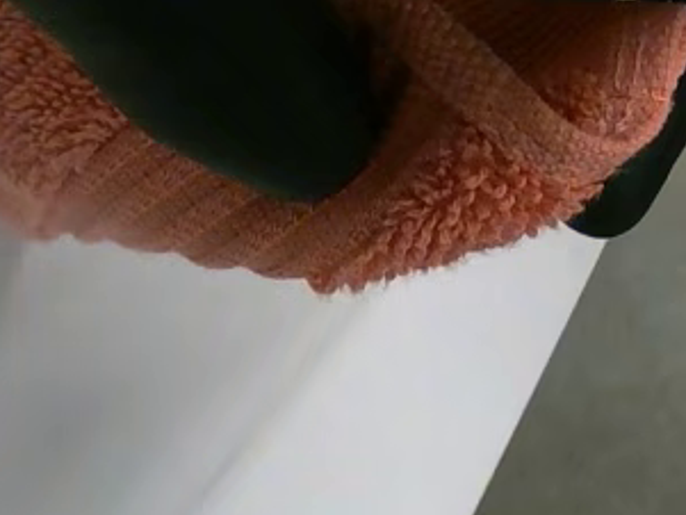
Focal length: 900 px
Prompt: What depth would a depth sensor at the camera report for pixel (74,381)? (in mm) Just the number.
Response: 362

Prompt: What's the as-the-crow-flies distance from pixel (62,513) to pixel (74,381)? (in mm) Just the number.
Response: 50

Prompt: Work out how far pixel (554,443) is from the camera's viewpoint. (in mm) Just the number.
Response: 1056

Prompt: Along the viewing direction, how far away is pixel (213,459)? (in mm) Just the number.
Response: 391

Prompt: distance from camera to pixel (64,397)? (in mm) Just the number.
Response: 356

